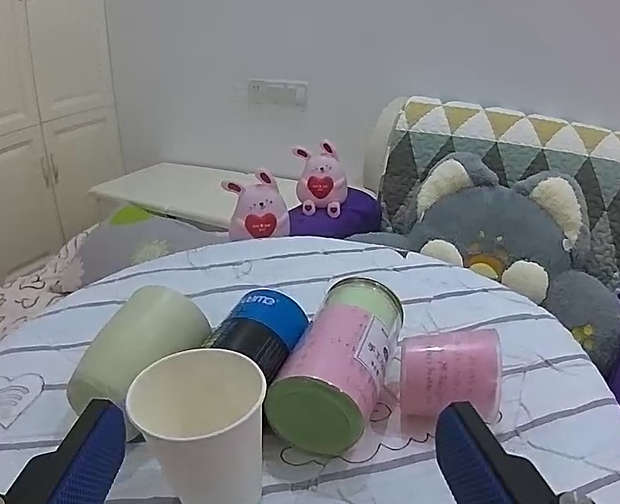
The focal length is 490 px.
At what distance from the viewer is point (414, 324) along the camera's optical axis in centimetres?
43.0

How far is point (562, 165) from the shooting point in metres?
0.948

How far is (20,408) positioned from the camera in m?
0.326

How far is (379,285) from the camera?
1.254ft

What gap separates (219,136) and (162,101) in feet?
1.142

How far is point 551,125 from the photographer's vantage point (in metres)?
1.015

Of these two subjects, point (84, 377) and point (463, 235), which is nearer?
point (84, 377)

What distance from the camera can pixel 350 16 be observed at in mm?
1277

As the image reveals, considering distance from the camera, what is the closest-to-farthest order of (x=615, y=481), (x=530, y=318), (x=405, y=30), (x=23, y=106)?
(x=615, y=481)
(x=530, y=318)
(x=405, y=30)
(x=23, y=106)

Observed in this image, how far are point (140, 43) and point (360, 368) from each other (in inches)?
76.00

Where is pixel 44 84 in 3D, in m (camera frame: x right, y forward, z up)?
(-1.097, 1.742, 0.725)

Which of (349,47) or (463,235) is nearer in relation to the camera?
(463,235)

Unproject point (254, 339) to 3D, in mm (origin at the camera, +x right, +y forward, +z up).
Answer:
(-38, 327, -60)

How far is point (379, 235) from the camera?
1069mm

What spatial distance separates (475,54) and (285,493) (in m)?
1.155

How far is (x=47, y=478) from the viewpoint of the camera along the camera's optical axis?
7.5cm

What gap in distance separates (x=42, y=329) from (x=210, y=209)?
100.8 cm

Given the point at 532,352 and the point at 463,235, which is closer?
the point at 532,352

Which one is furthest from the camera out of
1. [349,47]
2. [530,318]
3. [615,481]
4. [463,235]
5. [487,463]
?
[349,47]

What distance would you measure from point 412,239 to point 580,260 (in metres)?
0.356

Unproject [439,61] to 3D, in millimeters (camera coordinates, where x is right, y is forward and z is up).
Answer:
(345, 1185, 504)

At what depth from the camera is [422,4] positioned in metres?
1.145

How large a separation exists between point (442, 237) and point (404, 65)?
1.819ft
